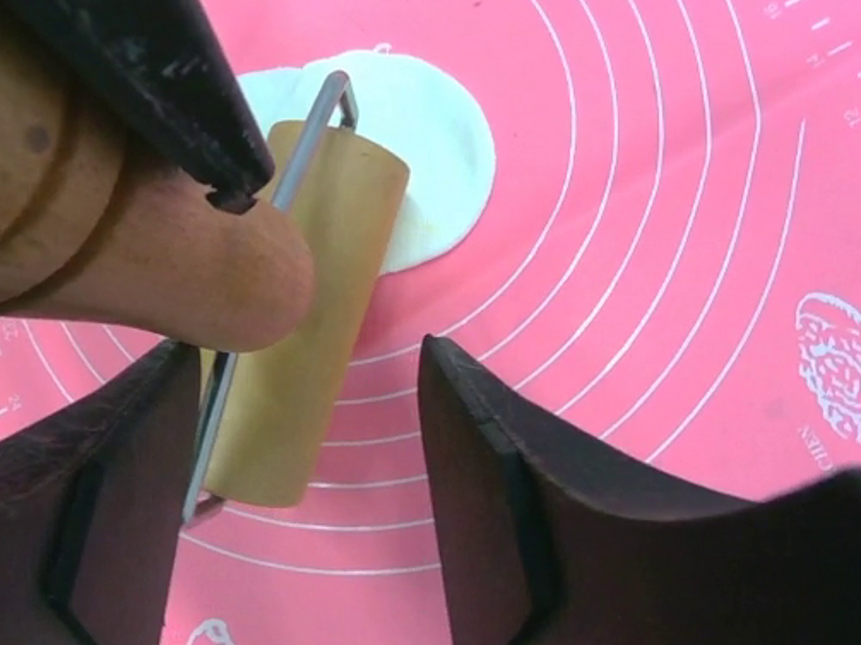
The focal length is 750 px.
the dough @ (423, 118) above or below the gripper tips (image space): Above.
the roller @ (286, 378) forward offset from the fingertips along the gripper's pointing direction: 1 cm.
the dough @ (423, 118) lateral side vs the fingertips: Right.
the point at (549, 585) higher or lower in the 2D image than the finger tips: Lower.
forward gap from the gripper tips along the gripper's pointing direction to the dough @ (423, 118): 9 cm.
